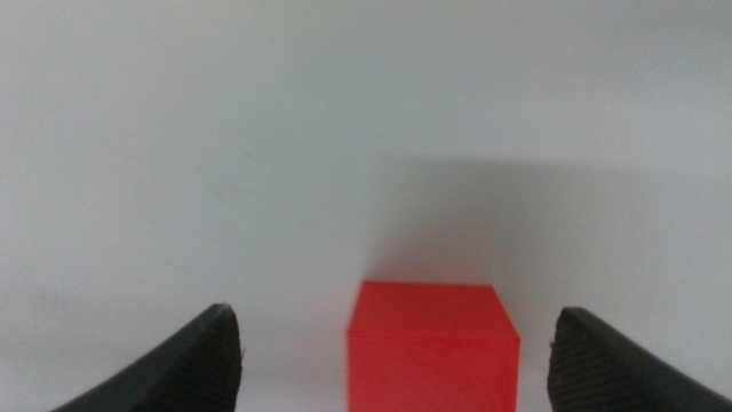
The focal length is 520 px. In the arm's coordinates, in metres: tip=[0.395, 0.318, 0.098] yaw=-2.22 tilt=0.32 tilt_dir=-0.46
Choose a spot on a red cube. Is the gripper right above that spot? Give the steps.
Red cube: pixel (432, 337)
Spot straight below the gripper: (392, 312)
Gap right in the image ~ 0.011 m
Gap up in the image ~ -0.005 m
Image right, in the arm's axes = (cos(yaw), sin(yaw)) = (cos(-2.22), sin(-2.22)) = (-0.605, -0.797)
Image up, in the arm's axes = (-sin(yaw), cos(yaw)) = (0.797, -0.605)
Move = gap right * image right + gap up * image up = 0.011 * (-0.605, -0.797) + (-0.005) * (0.797, -0.605) = (-0.011, -0.006) m
Target = tip + move = (0.395, 0.318) + (-0.011, -0.006) = (0.384, 0.312) m
Distance to move = sqrt((-0.011)**2 + (-0.006)**2) = 0.013 m
Lined up (within 0.02 m)? 0.013 < 0.02, so yes
